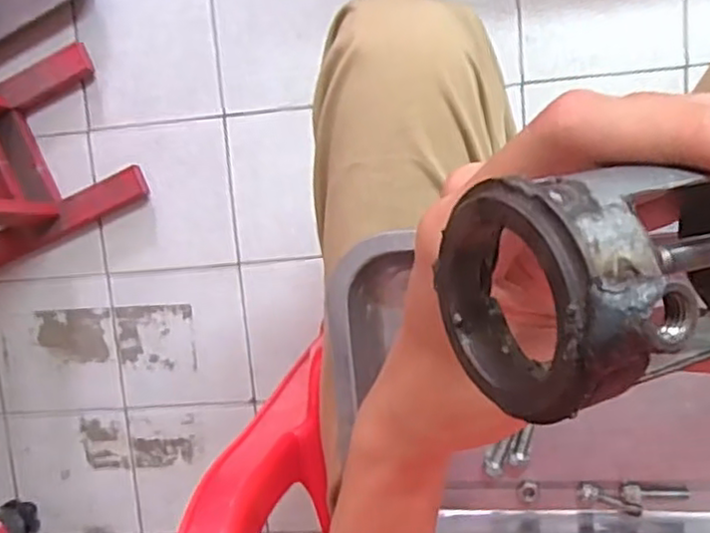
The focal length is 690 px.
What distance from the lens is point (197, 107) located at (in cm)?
104.6

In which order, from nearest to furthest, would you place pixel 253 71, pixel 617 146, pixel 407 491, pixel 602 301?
pixel 602 301, pixel 617 146, pixel 407 491, pixel 253 71

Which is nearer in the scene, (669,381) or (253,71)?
(669,381)

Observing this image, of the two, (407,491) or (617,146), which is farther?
(407,491)

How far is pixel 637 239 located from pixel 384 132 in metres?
0.320

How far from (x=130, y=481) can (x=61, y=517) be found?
0.161 meters

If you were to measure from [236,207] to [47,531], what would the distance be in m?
0.638

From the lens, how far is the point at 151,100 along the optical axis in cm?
107.0

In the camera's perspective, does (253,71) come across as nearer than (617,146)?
No

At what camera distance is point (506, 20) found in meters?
0.946

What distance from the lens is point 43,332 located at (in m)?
1.123

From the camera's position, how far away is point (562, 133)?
0.148 m

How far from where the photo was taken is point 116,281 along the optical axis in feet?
3.583

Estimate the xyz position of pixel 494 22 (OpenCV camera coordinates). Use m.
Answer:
(0.185, -0.315, 0.944)

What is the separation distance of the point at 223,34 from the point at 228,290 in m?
0.364

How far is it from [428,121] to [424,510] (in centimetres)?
25.2

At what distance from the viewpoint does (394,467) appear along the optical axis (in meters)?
0.226

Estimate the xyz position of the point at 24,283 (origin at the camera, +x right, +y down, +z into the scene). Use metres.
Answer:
(-0.525, 0.032, 1.133)

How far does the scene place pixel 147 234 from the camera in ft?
3.537

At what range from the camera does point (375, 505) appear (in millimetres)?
243

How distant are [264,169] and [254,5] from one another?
22.6cm

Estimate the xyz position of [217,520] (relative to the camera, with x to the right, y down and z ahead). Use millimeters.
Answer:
(-93, 173, 459)

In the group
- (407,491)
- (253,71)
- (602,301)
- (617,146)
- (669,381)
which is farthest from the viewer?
(253,71)
